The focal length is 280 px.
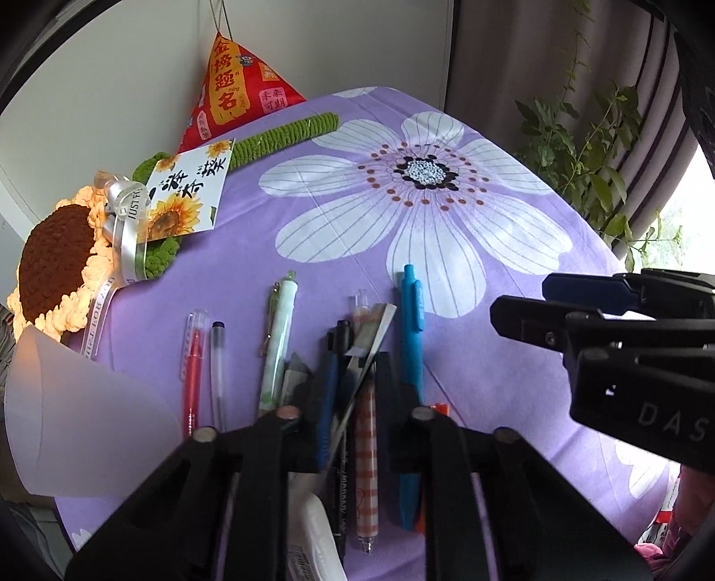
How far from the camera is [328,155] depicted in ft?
0.739

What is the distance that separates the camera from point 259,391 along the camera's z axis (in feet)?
0.433

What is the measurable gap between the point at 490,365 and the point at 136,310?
0.802 ft

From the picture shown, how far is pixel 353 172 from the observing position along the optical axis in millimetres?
211

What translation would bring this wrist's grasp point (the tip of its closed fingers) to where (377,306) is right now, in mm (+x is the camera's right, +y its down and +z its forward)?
(10, -27, 17)

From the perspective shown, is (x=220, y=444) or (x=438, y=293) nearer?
(x=220, y=444)

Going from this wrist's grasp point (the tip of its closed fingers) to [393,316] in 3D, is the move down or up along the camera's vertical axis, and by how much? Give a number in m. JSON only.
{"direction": "up", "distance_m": 0.021}

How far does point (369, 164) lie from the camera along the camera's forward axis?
0.705 feet

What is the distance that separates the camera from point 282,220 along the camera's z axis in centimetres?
19.0

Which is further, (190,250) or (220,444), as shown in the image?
(190,250)

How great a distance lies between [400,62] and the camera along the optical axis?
1.585 feet

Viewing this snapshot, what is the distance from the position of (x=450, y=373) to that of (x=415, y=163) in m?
0.174

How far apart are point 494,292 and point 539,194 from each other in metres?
0.128

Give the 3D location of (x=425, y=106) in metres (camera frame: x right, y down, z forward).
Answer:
(0.082, -0.232, 0.279)

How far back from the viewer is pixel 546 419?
11.3cm

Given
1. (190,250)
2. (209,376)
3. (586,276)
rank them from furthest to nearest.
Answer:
(190,250) → (209,376) → (586,276)

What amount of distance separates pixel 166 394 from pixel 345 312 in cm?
12.5

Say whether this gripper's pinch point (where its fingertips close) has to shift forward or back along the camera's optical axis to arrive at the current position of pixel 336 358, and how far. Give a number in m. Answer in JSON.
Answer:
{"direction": "back", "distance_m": 0.018}

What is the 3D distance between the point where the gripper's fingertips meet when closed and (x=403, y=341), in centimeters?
2.6

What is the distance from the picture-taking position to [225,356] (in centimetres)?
14.2

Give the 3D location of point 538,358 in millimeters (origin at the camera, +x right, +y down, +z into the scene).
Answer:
(104, 39, 131)

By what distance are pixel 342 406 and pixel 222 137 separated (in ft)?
1.050

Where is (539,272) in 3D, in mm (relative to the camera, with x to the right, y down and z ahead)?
(124, -13, 159)

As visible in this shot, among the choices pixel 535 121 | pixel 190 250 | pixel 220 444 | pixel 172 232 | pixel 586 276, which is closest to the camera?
pixel 220 444

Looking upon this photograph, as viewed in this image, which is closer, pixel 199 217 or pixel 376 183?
pixel 199 217

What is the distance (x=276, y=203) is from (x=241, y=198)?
0.036 m

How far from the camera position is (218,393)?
13.1 cm
